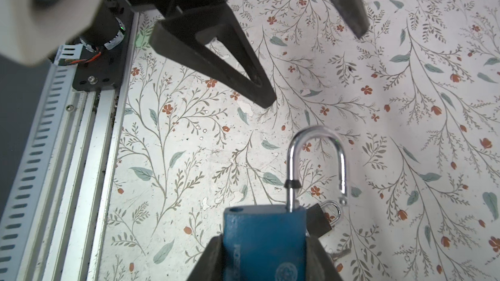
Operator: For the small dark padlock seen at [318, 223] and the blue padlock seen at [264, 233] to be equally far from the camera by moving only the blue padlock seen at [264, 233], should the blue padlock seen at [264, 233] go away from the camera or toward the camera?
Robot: away from the camera
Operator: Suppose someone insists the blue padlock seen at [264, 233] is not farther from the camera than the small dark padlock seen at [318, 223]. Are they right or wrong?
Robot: right
